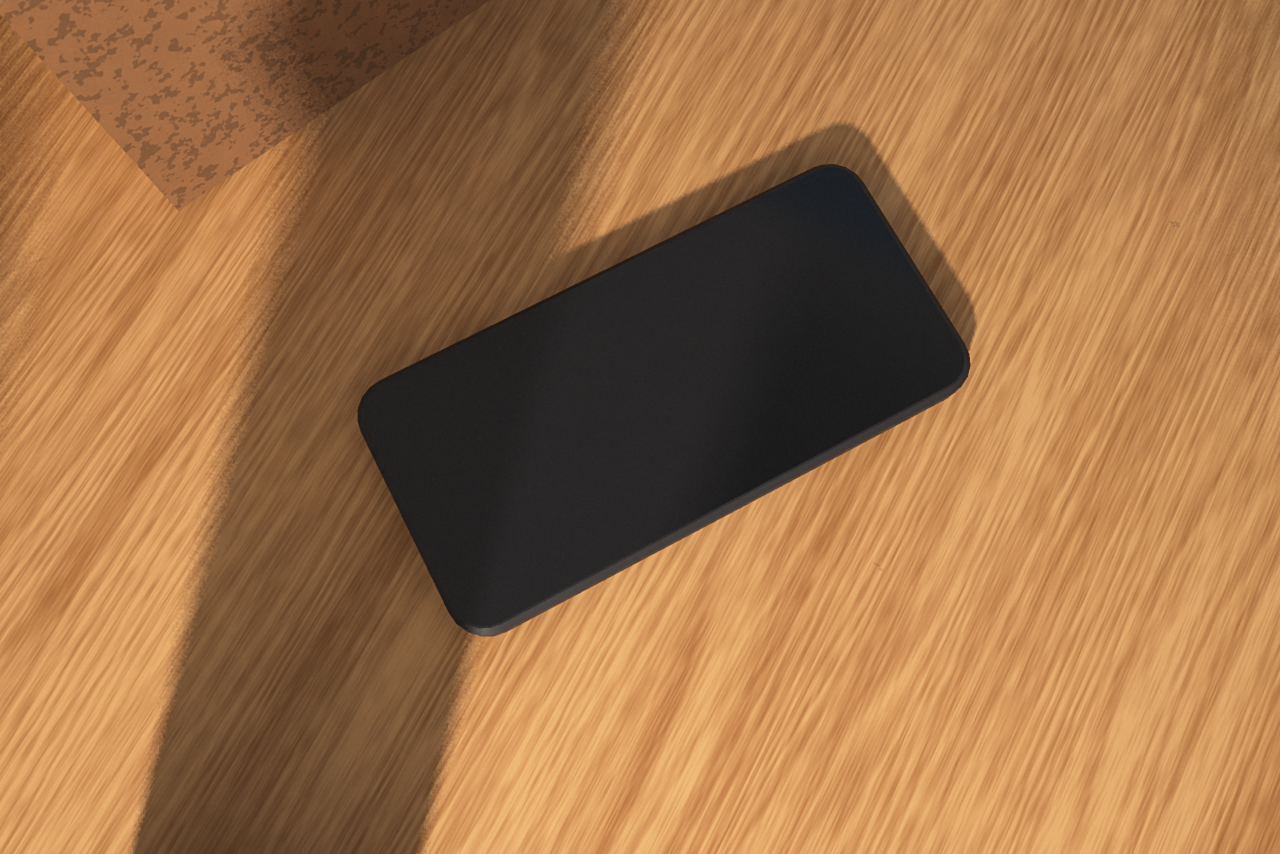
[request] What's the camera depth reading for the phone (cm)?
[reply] 27.5
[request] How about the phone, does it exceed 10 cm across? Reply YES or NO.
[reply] NO
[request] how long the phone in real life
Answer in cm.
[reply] 14.2
